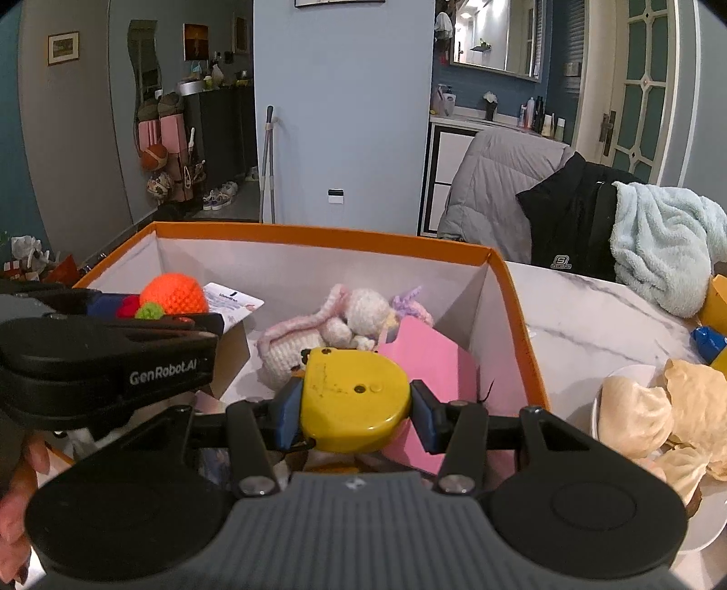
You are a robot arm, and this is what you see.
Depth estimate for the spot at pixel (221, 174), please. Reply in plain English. The distance between the lens and the spot at pixel (221, 174) is 273.8 centimeters.
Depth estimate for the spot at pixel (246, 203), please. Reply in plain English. The distance between the lens and the spot at pixel (246, 203) is 264.8 centimeters.
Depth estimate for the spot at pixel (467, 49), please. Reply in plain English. The distance between the lens and the spot at pixel (467, 49) is 162.3 centimeters.
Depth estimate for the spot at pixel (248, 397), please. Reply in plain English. The distance between the lens and the spot at pixel (248, 397) is 25.7 centimeters.
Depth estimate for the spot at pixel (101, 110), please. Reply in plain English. The distance between the lens and the spot at pixel (101, 110) is 151.8 centimeters.
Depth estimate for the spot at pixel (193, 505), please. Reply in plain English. The distance between the lens and the spot at pixel (193, 505) is 4.7 centimeters.
